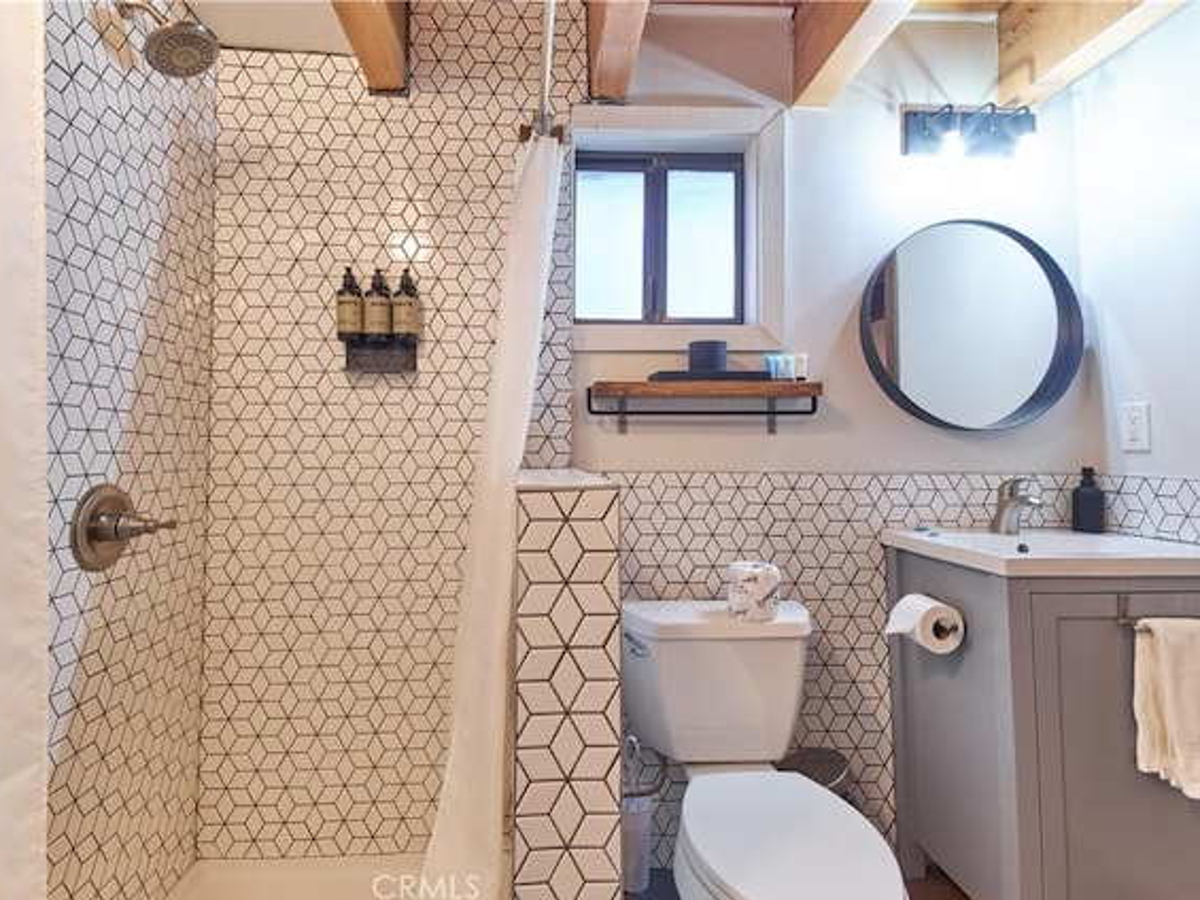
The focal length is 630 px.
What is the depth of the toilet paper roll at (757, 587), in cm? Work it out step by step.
Edges: (754, 561), (754, 621)
Actual span: about 15.7 cm
Span in the image = 621 - 561 = 60 px
Depth = focal length * actual span / span in the image = 630 * 15.7 / 60 = 164.8 cm
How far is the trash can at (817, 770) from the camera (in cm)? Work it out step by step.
Edges: (777, 763), (849, 794)
Actual span: about 22.2 cm
Span in the image = sqrt((849 - 777)^2 + (794 - 763)^2) = 78 px
Depth = focal length * actual span / span in the image = 630 * 22.2 / 78 = 179.3 cm
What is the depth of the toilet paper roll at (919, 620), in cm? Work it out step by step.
Edges: (890, 611), (963, 639)
Actual span: about 19.6 cm
Span in the image = sqrt((963 - 890)^2 + (639 - 611)^2) = 78 px
Depth = focal length * actual span / span in the image = 630 * 19.6 / 78 = 158.3 cm
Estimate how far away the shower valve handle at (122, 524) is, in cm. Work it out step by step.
Edges: (86, 572), (173, 519)
Actual span: about 21.0 cm
Span in the image = sqrt((173 - 86)^2 + (572 - 519)^2) = 102 px
Depth = focal length * actual span / span in the image = 630 * 21.0 / 102 = 129.7 cm
